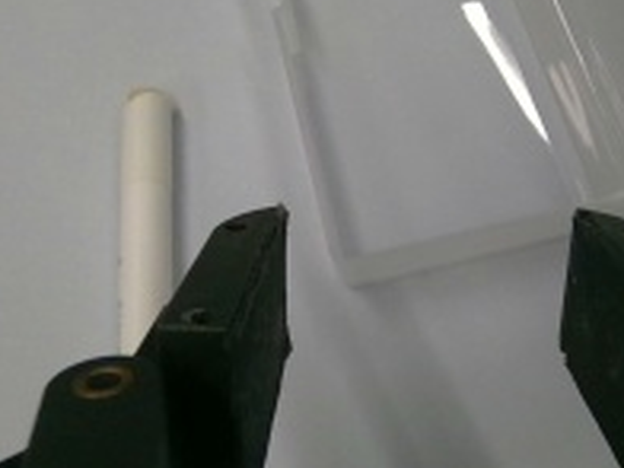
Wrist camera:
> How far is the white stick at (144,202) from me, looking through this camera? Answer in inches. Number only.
7
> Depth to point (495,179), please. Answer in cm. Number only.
18
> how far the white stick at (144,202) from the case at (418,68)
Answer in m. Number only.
0.08
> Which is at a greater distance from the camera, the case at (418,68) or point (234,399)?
case at (418,68)
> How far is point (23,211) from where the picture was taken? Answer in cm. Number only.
19
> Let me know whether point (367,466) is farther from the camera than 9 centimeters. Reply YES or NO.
YES
